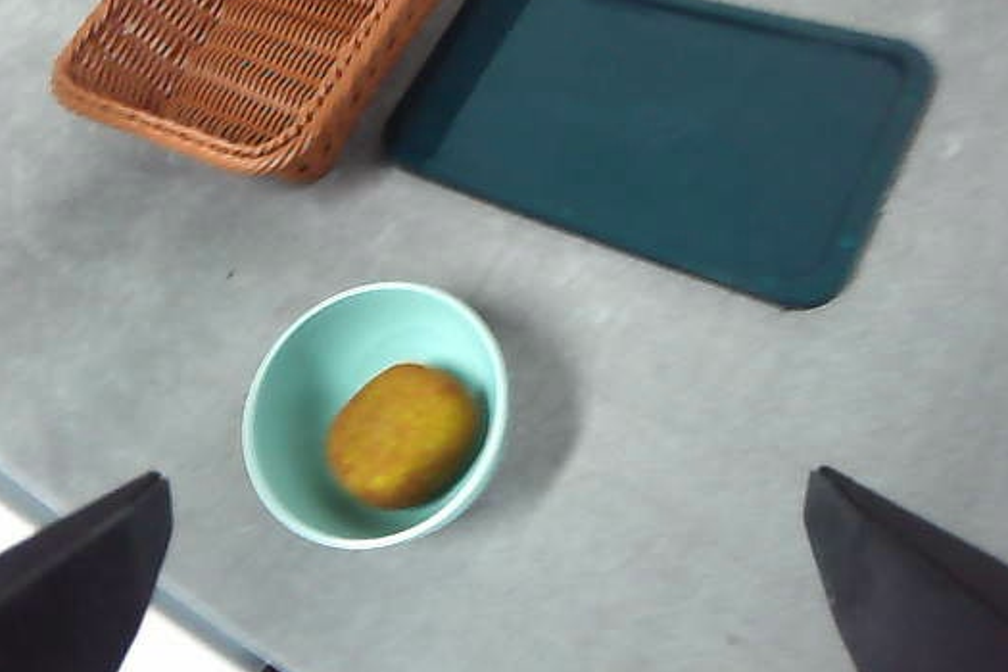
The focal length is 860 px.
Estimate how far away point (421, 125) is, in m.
0.504
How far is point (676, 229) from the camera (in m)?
0.434
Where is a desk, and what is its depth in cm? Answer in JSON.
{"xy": [722, 465], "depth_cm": 38.3}
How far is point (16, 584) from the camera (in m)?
0.090
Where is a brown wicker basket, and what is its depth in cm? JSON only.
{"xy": [221, 43], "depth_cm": 56.6}
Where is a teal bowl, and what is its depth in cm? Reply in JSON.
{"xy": [290, 408], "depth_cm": 40.9}
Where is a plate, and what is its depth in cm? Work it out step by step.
Position in the image: (665, 118)
Endpoints: (444, 33), (889, 191)
Span in pixels = sqrt((889 - 444)**2 + (191 - 33)**2) = 472 px
Real span ~ 26.8 cm
Depth = focal length * real span / span in pixels = 860 * 26.8 / 472 = 48.8 cm
